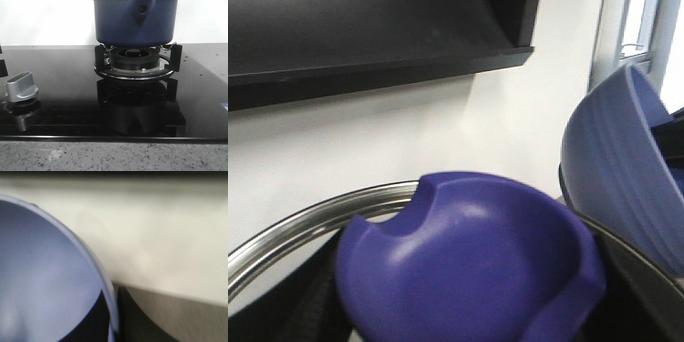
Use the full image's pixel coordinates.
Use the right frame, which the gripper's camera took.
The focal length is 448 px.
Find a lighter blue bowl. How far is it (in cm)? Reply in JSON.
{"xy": [636, 180], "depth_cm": 24.9}
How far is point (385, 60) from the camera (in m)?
0.348
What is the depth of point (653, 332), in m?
0.076
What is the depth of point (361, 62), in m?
0.327
